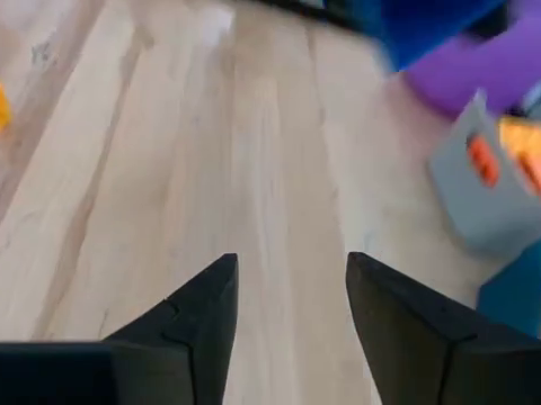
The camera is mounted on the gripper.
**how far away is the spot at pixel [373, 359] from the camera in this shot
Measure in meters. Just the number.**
0.088

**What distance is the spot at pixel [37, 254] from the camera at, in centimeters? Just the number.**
20.8

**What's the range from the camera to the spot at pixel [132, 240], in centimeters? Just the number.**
23.4

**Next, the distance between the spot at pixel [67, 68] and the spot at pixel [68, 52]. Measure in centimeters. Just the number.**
2.2

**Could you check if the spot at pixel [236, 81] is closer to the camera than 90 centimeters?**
Yes

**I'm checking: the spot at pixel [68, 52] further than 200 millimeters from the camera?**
Yes

